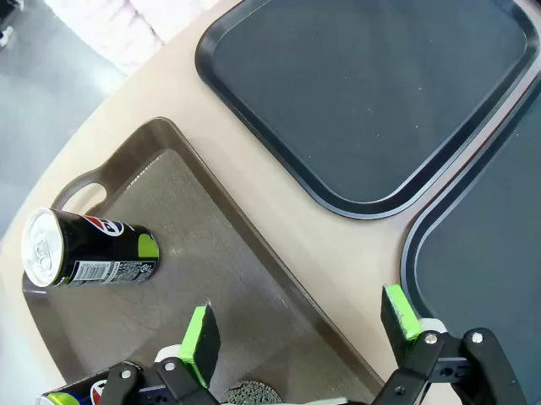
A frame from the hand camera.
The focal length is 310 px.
From this vantage point, how far off is the Pepsi can located at (94,249)? Round it.

18 cm

Is it the spot at pixel (246,52) or the spot at pixel (432,83) that's farther from the camera?

The spot at pixel (246,52)

Which one's further back, the spot at pixel (256,72) or the spot at pixel (478,235)?

The spot at pixel (256,72)

quick q: the spot at pixel (287,201) under 11 cm from the cam? True or false?

False

i need the depth for the spot at pixel (500,153)
Round it.

21 cm

Give me the range from the camera to the spot at pixel (297,145). Round it.

25 cm

What's the straight distance from the Pepsi can located at (94,249) over to the spot at pixel (432,83)? Round it.

30 cm

What is the distance between the spot at pixel (246,52) and the spot at pixel (478,235), measured point to point? Round it.

27 cm

